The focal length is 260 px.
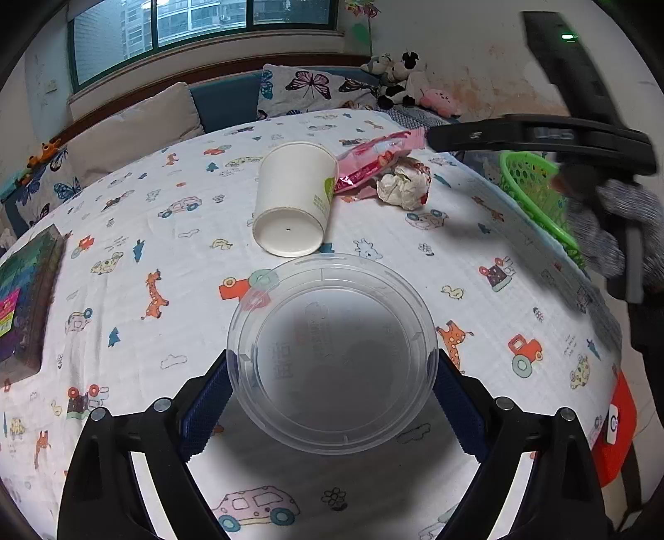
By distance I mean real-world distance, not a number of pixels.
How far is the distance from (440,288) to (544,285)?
138 mm

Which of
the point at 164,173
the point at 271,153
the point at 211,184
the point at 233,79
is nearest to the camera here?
the point at 271,153

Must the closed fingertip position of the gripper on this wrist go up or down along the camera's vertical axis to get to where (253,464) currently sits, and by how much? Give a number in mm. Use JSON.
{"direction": "down", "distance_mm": 66}

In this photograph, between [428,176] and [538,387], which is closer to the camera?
[538,387]

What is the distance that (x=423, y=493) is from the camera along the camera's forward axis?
0.334ft

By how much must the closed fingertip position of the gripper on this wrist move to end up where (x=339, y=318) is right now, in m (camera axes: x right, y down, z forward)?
(0.004, -0.019, -0.021)

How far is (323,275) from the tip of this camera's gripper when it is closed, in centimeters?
4.2

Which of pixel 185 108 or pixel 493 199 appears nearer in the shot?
pixel 493 199

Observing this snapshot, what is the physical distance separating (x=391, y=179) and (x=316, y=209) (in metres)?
0.090

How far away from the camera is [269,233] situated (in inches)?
7.19

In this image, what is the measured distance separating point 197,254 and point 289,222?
0.094 m

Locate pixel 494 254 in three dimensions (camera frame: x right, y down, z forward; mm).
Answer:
(167, -29, 222)

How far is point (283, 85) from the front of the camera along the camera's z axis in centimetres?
85.5

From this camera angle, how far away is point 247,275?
0.189 m

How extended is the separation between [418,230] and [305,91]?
1.051 m

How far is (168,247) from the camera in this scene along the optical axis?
0.674 feet

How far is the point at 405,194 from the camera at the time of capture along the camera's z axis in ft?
0.723

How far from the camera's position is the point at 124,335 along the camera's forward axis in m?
0.150

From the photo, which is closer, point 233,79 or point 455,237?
point 455,237

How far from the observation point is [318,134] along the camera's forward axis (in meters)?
0.375

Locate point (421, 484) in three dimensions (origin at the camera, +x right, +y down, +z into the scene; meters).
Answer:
(0.052, 0.115, 0.106)

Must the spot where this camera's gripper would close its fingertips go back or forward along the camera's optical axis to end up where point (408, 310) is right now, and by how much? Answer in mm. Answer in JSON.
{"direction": "back", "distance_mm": 20}

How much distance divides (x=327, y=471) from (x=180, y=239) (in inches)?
8.93

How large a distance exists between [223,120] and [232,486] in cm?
123.7

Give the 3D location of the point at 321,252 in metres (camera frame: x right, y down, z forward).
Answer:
(-0.008, -0.025, 0.207)

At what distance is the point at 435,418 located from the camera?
0.131m

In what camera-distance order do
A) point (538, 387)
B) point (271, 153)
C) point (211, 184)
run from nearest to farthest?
point (538, 387)
point (271, 153)
point (211, 184)
